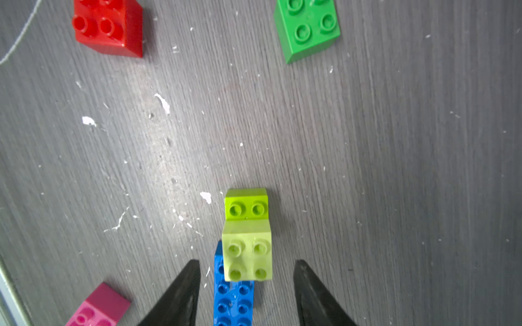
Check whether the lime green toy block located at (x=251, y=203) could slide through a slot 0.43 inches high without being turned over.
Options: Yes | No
No
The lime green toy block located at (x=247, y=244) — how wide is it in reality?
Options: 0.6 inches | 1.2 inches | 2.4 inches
1.2 inches
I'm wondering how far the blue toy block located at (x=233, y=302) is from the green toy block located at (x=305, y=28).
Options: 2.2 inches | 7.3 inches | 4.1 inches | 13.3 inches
7.3 inches
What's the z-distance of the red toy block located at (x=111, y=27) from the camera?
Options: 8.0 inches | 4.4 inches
4.4 inches
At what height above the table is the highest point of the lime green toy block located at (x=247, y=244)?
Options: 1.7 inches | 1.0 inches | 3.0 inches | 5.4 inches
1.7 inches
